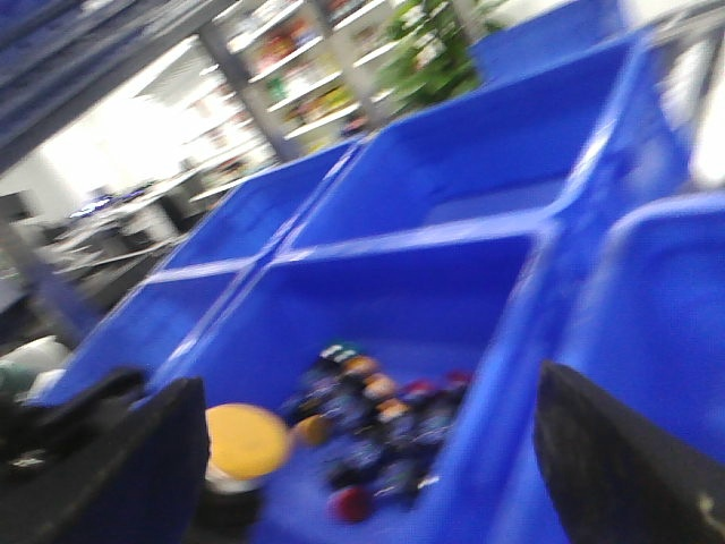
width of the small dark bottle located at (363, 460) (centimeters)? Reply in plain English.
I'd put it at 3.5 centimetres.
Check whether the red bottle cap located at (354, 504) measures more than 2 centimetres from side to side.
yes
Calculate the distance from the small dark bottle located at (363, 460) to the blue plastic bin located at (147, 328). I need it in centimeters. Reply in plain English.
About 62.6 centimetres.
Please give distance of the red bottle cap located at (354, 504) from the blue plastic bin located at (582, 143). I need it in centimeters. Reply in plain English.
approx 52.6 centimetres
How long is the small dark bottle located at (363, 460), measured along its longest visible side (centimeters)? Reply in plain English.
Looks like 6.2 centimetres.
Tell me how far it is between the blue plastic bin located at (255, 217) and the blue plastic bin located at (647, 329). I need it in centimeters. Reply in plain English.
98.3 centimetres or so.
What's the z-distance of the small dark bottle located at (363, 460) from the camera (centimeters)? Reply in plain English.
55.5 centimetres or so.
